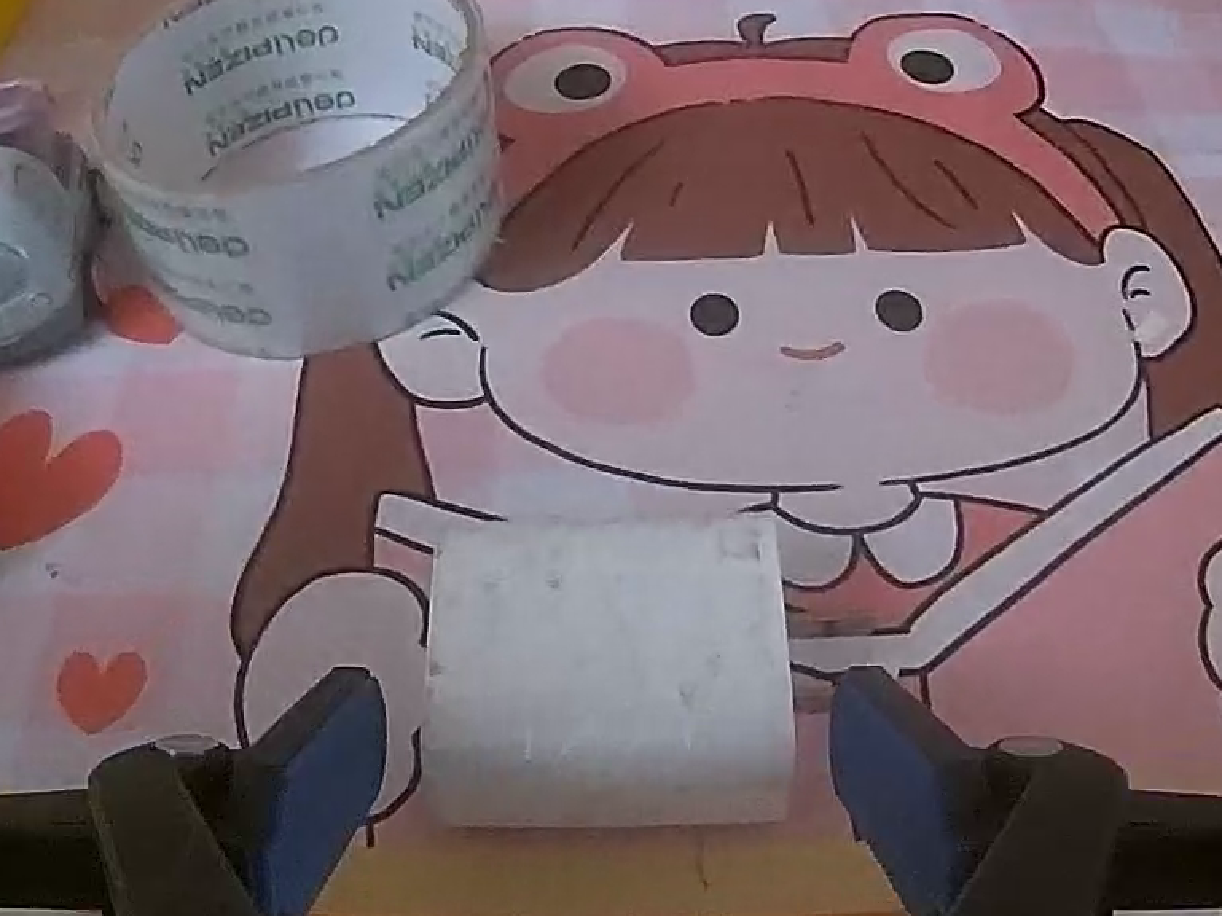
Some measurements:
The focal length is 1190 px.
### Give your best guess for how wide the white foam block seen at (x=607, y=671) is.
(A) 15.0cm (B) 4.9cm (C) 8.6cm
B

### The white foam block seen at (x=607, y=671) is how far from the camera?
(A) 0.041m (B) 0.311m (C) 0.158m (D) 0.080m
C

